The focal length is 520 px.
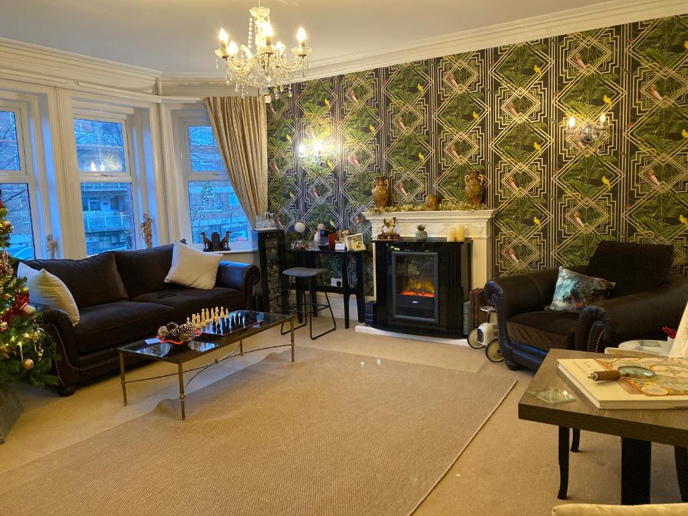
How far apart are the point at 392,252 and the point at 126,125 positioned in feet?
10.4

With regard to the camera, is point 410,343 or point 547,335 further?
point 410,343

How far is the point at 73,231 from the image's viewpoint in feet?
16.1

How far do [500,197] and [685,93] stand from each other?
1.52 m

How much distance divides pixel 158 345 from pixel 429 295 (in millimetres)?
2379

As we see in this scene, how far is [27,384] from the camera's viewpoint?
3822mm

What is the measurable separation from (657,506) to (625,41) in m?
4.07

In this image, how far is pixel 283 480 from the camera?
8.02 ft

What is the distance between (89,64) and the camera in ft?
16.2

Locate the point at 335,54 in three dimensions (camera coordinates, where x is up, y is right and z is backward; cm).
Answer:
(198, -8, -507)

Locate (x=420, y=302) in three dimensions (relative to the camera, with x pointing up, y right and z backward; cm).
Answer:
(-41, 70, -475)

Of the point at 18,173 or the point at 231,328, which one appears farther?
the point at 18,173

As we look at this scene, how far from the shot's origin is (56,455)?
2762 millimetres

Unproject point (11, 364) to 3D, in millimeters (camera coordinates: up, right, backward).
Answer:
(-634, -1979, -3111)

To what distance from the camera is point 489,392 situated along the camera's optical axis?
134 inches

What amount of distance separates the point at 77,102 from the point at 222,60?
57.1 inches

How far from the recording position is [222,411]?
10.6ft

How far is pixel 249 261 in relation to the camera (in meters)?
6.07

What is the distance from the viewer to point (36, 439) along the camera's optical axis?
297 centimetres

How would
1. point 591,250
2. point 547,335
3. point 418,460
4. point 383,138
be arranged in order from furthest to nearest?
point 383,138
point 591,250
point 547,335
point 418,460

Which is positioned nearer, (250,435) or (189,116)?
(250,435)

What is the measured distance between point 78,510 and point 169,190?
3.93 metres

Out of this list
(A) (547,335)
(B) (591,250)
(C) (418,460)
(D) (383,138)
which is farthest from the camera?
(D) (383,138)
